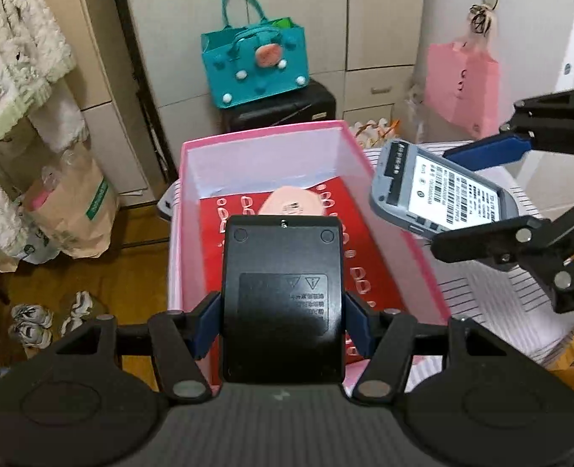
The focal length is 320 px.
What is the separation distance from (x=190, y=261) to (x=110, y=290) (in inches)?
40.08

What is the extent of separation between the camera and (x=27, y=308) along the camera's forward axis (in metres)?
0.94

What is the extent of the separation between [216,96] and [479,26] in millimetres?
857

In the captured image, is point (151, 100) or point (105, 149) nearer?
point (151, 100)

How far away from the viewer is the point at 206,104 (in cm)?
100.3

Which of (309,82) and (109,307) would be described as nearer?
(309,82)

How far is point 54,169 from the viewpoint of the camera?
2.763 feet

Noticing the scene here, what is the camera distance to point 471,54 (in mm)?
763

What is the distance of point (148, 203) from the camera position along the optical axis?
4.464 feet

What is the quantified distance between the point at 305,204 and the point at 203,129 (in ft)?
2.75

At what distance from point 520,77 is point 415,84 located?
559mm

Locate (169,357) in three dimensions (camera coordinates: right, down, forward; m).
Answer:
(-0.030, 0.033, 0.074)

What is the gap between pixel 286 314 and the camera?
0.15 meters

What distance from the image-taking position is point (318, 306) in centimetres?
14.8

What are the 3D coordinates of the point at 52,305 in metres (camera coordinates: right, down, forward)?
(-0.966, 0.307, 1.017)

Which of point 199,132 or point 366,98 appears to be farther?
point 366,98

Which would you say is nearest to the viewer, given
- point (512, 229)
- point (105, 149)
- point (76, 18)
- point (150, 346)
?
point (150, 346)

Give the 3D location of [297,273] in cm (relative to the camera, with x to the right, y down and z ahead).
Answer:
(0.5, 1.9, 15.3)

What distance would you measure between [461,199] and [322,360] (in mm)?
115

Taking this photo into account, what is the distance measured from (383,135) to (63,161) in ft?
4.02

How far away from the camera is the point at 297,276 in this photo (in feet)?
0.50

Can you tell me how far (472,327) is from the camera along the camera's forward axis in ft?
0.28

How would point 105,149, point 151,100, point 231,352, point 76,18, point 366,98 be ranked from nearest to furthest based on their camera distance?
point 231,352 → point 76,18 → point 151,100 → point 105,149 → point 366,98
